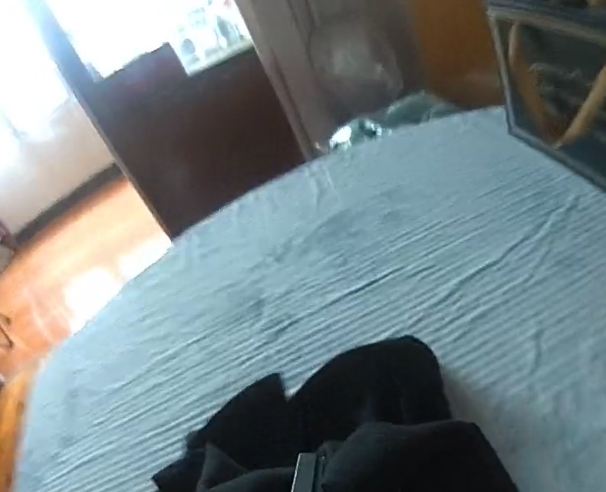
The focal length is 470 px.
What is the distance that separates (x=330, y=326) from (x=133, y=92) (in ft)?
4.16

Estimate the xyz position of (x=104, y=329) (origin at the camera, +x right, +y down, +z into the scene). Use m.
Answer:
(-0.255, 0.096, 0.563)

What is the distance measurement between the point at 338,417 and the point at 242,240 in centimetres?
32.8

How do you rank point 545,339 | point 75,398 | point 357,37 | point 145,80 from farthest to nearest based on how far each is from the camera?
point 145,80 → point 357,37 → point 75,398 → point 545,339

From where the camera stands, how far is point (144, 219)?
8.592ft

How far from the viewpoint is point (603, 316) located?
0.30 meters

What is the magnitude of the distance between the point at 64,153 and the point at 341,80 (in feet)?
8.66

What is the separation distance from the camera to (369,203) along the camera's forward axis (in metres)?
0.54

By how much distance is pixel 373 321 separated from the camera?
39.0 cm

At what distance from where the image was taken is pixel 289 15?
3.848 ft

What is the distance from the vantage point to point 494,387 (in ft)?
0.97

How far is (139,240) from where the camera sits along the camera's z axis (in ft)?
7.98

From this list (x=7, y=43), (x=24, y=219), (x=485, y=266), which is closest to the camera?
(x=485, y=266)

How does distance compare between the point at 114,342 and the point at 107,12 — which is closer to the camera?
the point at 114,342

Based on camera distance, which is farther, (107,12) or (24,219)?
(24,219)

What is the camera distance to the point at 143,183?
1482mm

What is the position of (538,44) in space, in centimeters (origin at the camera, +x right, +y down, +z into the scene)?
(22.9, -21.8, 41.2)

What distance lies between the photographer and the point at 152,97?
4.642 feet

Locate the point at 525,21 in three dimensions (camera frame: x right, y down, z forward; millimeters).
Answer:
(216, -244, 411)

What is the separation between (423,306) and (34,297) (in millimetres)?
2759

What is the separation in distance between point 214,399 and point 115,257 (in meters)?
2.21

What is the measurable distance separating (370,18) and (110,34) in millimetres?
930
